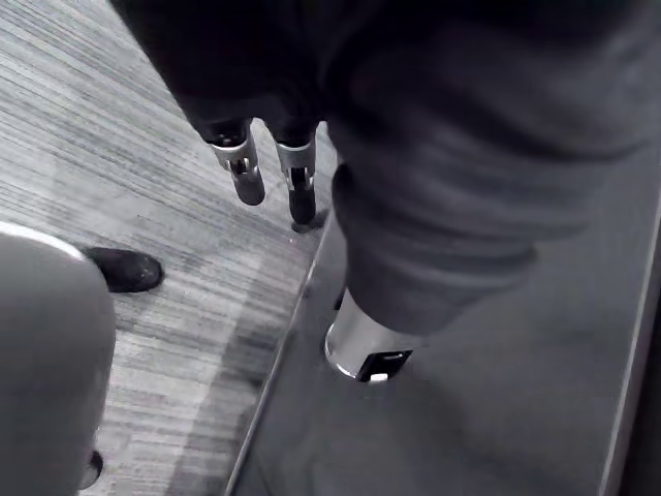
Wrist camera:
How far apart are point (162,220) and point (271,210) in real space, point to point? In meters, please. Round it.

Around 0.19 meters, point to point.

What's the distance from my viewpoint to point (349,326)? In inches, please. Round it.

5 inches from the camera.

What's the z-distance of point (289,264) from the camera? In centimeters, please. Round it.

It's 65 centimeters away.

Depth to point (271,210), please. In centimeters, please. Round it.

62 centimeters or so.

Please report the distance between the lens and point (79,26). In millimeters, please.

Its depth is about 466 millimeters.

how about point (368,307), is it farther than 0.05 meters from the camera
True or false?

true

